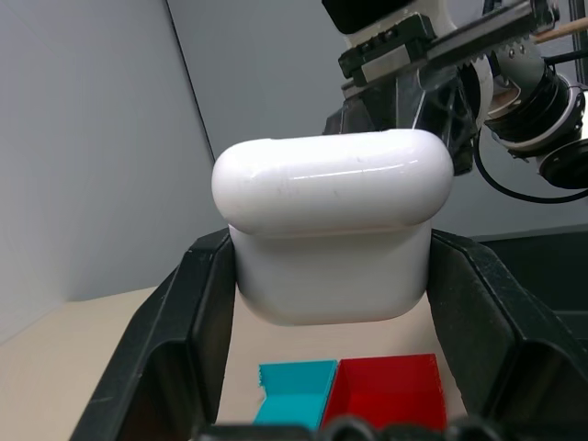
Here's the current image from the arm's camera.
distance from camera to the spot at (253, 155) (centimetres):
7.3
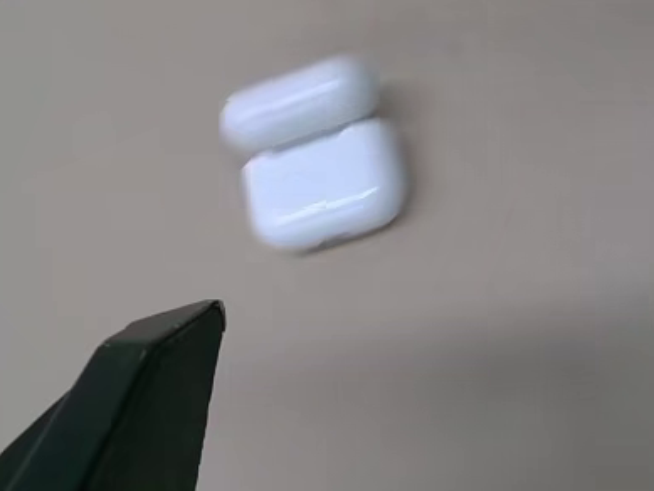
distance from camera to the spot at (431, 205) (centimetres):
18.3
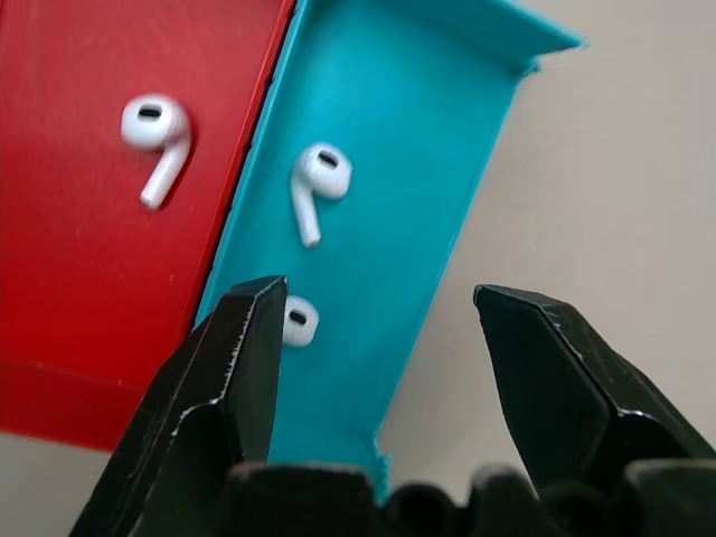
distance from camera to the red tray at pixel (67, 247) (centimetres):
12.5
